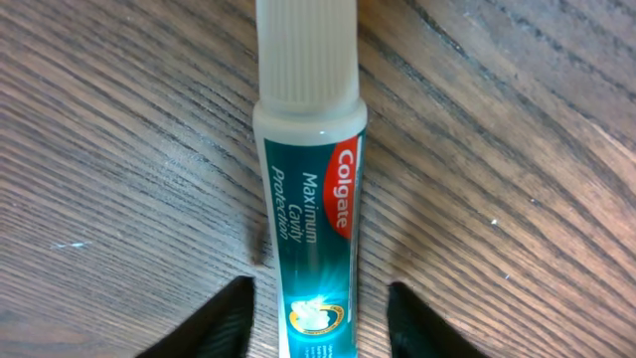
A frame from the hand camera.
1. Locate the tube with one point.
(x=310, y=189)
